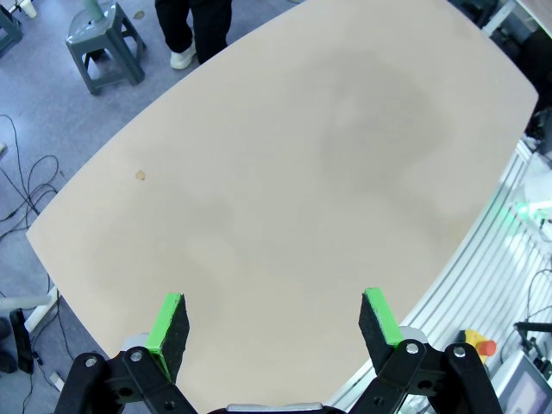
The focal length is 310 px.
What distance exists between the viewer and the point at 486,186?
0.55 metres

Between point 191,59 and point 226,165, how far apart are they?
1.29m

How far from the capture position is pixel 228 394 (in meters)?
0.44

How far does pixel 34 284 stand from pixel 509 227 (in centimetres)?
198.9

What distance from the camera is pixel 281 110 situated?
54.4 cm

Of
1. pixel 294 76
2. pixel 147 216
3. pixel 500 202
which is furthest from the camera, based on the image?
pixel 500 202

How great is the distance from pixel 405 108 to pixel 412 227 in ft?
0.79

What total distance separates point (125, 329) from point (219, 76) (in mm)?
482

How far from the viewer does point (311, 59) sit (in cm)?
57.2

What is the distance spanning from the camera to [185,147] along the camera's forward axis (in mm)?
518

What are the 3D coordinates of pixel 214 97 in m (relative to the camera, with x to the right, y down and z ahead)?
(-0.111, -0.210, 0.541)

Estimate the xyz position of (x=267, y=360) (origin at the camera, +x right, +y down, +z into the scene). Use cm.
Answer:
(-1.1, 23.5, 45.8)

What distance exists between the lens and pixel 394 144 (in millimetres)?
548

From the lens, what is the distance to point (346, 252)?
50.2 cm

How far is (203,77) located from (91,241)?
362 mm

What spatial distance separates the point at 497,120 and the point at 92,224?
0.88 m

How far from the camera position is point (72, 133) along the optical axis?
140.3 cm

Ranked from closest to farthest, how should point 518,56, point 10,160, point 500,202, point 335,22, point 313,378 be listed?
point 313,378, point 335,22, point 500,202, point 10,160, point 518,56

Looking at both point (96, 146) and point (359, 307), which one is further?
point (96, 146)

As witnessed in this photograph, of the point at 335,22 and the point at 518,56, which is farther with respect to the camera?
the point at 518,56

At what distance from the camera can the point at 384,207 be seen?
0.52 m

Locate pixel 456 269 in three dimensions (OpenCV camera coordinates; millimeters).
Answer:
(431, 135, 650)

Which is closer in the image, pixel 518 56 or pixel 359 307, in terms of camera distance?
pixel 359 307
